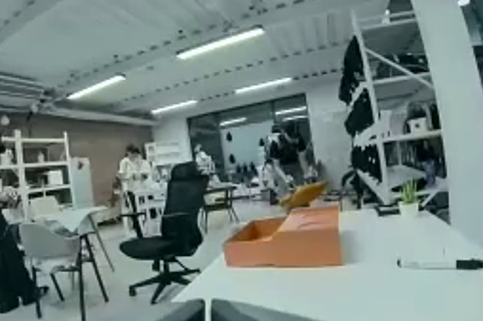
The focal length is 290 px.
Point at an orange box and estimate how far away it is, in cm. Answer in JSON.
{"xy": [305, 238], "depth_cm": 57.4}
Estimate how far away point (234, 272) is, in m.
0.62
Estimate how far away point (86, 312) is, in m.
2.10
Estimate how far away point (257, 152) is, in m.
5.26
